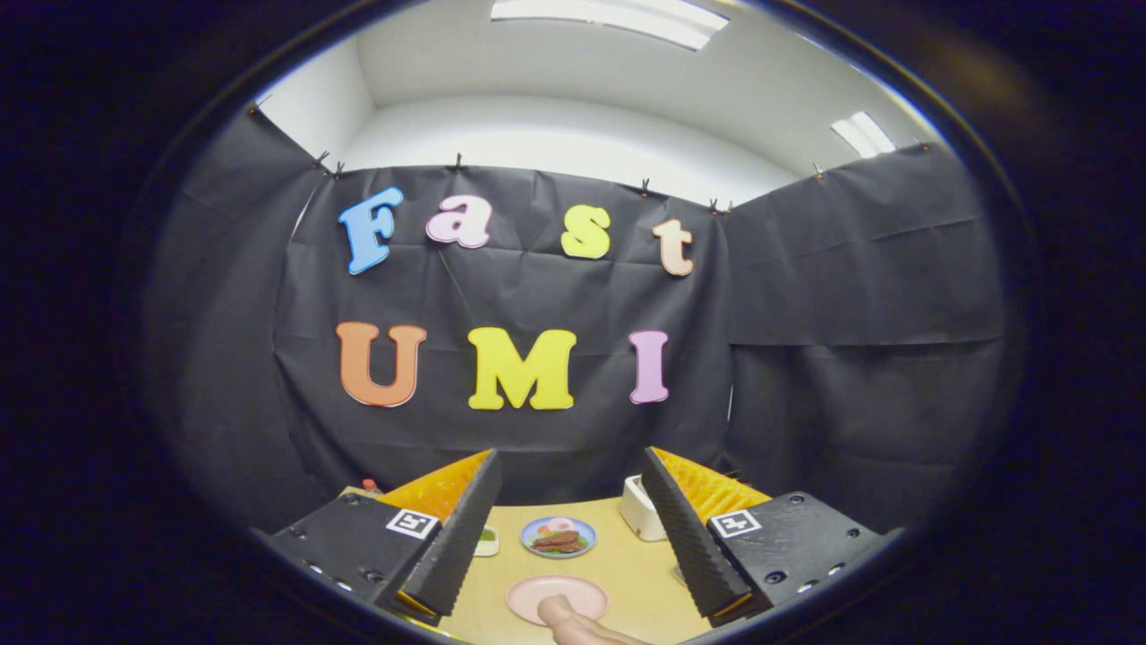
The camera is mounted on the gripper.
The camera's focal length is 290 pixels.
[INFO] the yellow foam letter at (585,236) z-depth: 98.0 centimeters
